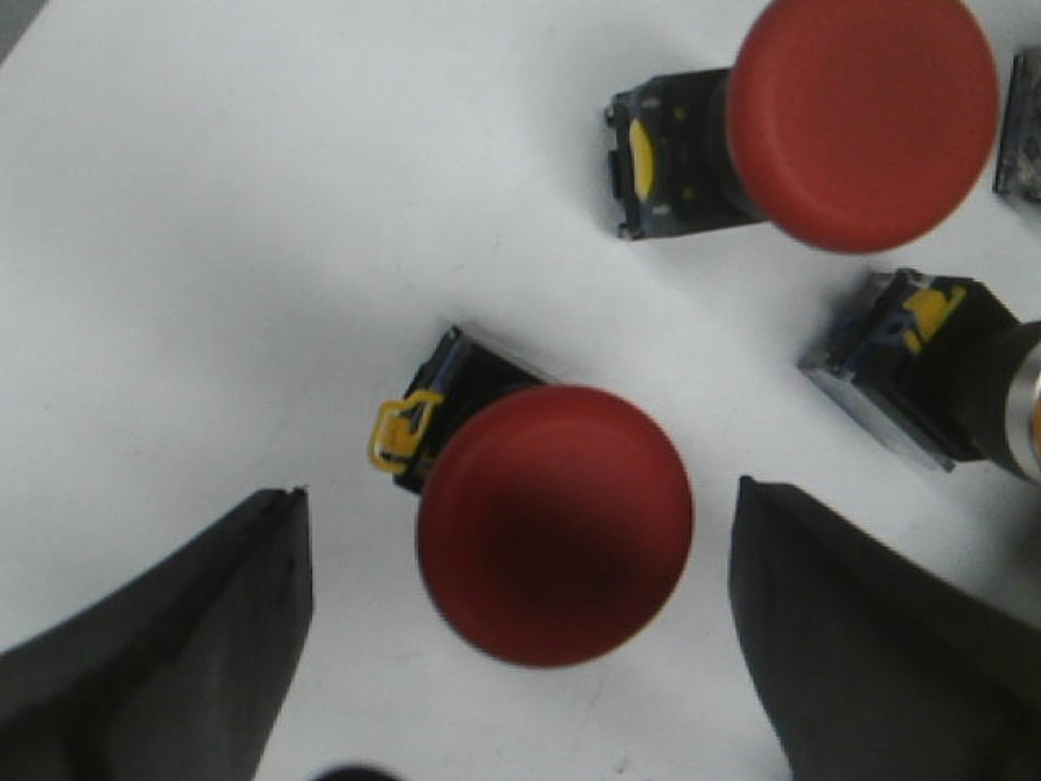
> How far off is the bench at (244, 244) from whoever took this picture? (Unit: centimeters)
about 16.9 cm
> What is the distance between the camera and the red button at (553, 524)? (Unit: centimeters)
about 10.6 cm
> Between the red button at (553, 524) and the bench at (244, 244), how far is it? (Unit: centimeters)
about 10.0 cm
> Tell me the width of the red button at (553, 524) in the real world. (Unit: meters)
about 0.037 m
